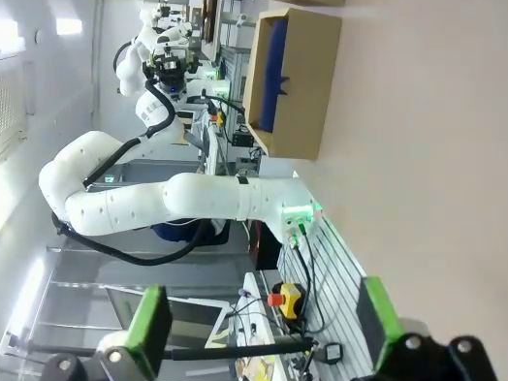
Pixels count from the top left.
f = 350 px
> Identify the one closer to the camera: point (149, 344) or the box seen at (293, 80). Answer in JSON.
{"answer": "point (149, 344)"}
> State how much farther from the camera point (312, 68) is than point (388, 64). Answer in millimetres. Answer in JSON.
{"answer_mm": 135}
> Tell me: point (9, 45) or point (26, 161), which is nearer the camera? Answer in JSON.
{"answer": "point (9, 45)"}
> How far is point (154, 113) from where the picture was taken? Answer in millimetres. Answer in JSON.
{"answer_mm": 1027}
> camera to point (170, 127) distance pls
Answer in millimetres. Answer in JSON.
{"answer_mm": 1026}
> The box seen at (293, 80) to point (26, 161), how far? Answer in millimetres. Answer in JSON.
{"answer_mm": 3161}
